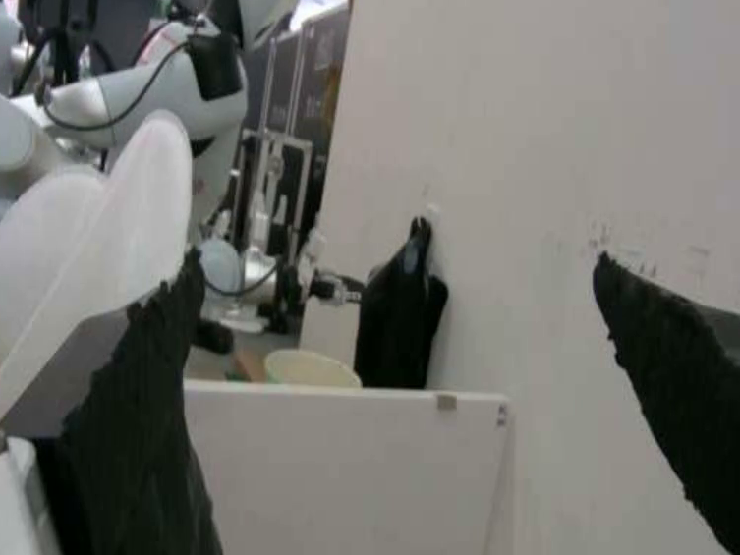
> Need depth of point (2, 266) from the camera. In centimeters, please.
around 27.5 cm
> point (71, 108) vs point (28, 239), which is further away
point (71, 108)
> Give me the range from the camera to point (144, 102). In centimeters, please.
around 77.1 cm
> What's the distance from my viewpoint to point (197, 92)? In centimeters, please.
around 80.1 cm
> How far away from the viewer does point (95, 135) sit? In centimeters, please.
around 73.9 cm
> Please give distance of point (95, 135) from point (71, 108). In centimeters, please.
around 4.4 cm
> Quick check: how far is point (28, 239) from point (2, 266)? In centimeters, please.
around 1.8 cm
